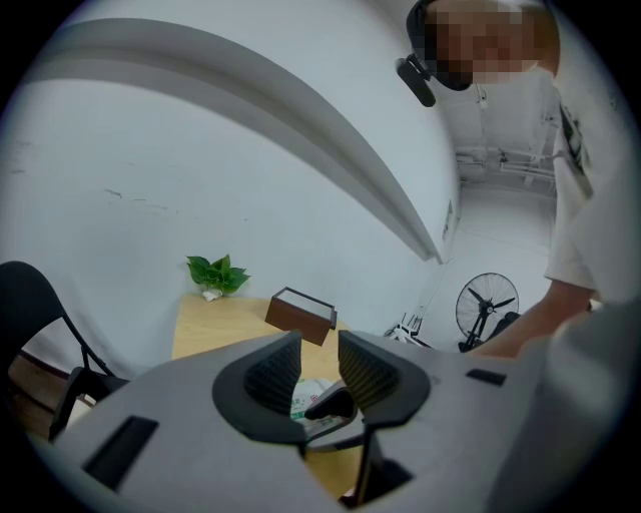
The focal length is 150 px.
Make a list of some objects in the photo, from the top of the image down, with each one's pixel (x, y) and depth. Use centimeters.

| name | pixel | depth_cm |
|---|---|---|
| green potted plant | [217, 279] | 42.1 |
| brown tissue box | [288, 309] | 44.7 |

